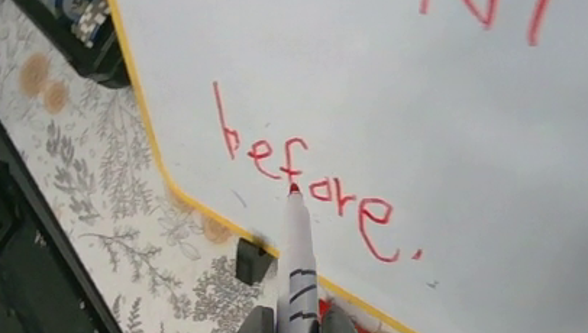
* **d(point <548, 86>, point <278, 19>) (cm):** 11.5
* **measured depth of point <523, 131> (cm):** 21.4
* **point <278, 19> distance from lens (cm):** 26.8
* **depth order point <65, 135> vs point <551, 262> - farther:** point <65, 135>
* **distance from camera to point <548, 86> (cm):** 19.9
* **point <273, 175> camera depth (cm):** 33.5
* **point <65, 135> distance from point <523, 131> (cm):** 42.1
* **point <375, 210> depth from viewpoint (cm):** 29.2
